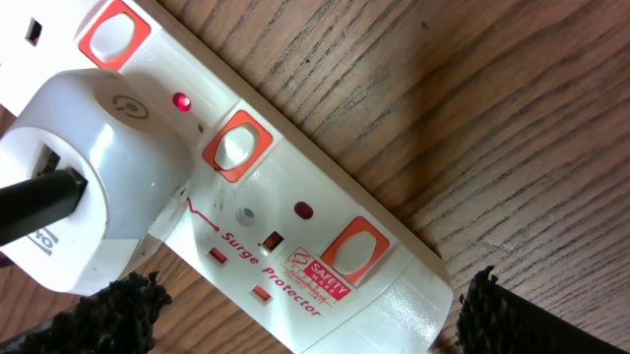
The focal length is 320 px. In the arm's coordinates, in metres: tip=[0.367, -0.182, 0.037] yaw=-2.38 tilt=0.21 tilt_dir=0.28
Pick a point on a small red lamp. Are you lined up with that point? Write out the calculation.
Small red lamp: at (182, 101)
Going straight down, the gripper lands at: (322, 256)
Error right in the image ≈ -0.049 m
Error up in the image ≈ 0.052 m
Image right, in the arm's axes = (cos(yaw), sin(yaw)) = (cos(-2.38), sin(-2.38)) = (-0.724, -0.690)
Image up, in the arm's axes = (-sin(yaw), cos(yaw)) = (0.690, -0.724)
Move = error right * image right + error up * image up = -0.049 * (-0.724, -0.690) + 0.052 * (0.690, -0.724) = (0.071, -0.004) m
Target = tip + move = (0.367, -0.182) + (0.071, -0.004) = (0.438, -0.186) m
Distance to move = sqrt(0.071^2 + (-0.004)^2) = 0.071 m
Lined up (within 0.02 m)? 0.071 >= 0.02, so no
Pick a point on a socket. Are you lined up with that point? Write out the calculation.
Socket: at (296, 226)
Going straight down, the gripper lands at: (322, 256)
Error right in the image ≈ -0.009 m
Error up in the image ≈ 0.010 m
Image right, in the arm's axes = (cos(yaw), sin(yaw)) = (cos(-2.38), sin(-2.38)) = (-0.724, -0.690)
Image up, in the arm's axes = (-sin(yaw), cos(yaw)) = (0.690, -0.724)
Move = error right * image right + error up * image up = -0.009 * (-0.724, -0.690) + 0.010 * (0.690, -0.724) = (0.013, -0.001) m
Target = tip + move = (0.367, -0.182) + (0.013, -0.001) = (0.380, -0.183) m
Distance to move = sqrt(0.013^2 + (-0.001)^2) = 0.013 m
Lined up (within 0.02 m)? 0.013 < 0.02, so yes
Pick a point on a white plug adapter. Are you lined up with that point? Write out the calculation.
White plug adapter: at (90, 187)
Going straight down, the gripper lands at: (322, 256)
Error right in the image ≈ -0.054 m
Error up in the image ≈ 0.035 m
Image right, in the arm's axes = (cos(yaw), sin(yaw)) = (cos(-2.38), sin(-2.38)) = (-0.724, -0.690)
Image up, in the arm's axes = (-sin(yaw), cos(yaw)) = (0.690, -0.724)
Move = error right * image right + error up * image up = -0.054 * (-0.724, -0.690) + 0.035 * (0.690, -0.724) = (0.063, 0.012) m
Target = tip + move = (0.367, -0.182) + (0.063, 0.012) = (0.430, -0.170) m
Distance to move = sqrt(0.063^2 + 0.012^2) = 0.064 m
Lined up (within 0.02 m)? 0.064 >= 0.02, so no
